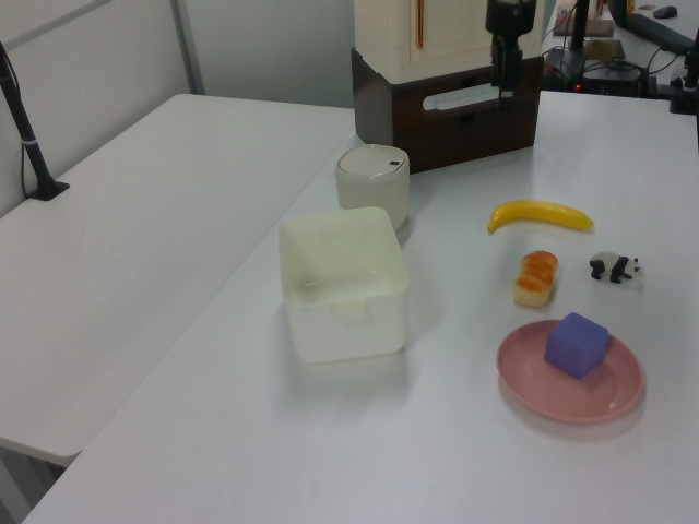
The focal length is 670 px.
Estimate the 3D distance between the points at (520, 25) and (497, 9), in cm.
4.4
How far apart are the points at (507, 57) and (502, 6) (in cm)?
7.7
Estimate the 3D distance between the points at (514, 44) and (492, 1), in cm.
7.4
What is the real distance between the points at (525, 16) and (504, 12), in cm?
3.5
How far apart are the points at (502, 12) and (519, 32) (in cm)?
4.1
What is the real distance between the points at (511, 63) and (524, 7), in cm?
8.4
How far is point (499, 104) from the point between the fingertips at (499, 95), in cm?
5.0
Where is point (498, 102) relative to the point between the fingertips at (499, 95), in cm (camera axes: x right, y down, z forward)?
-1.2, 2.2, -4.5
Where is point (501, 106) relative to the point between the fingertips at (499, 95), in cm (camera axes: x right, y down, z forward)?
-0.7, 2.9, -4.6
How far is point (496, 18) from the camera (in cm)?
102.5
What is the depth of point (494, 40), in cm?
108.4
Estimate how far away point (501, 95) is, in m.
1.074
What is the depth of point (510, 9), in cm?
100.8
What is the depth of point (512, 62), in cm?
102.5
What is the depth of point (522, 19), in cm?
101.7
